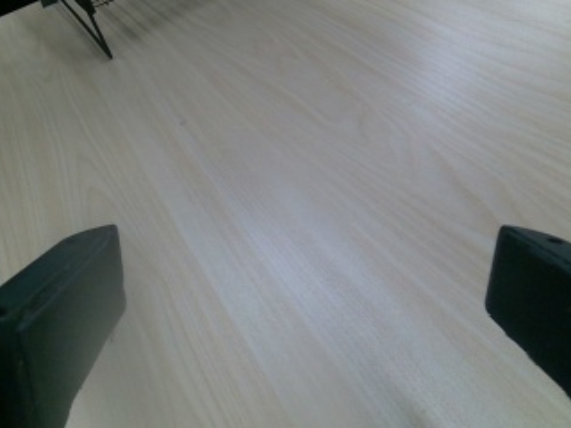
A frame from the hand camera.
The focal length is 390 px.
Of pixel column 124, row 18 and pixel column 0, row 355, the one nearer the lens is pixel column 0, row 355.
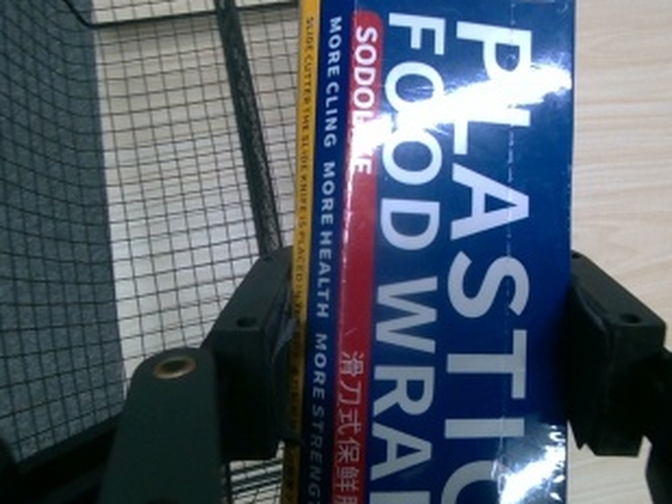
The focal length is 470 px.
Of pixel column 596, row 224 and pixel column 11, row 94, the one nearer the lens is pixel column 596, row 224.
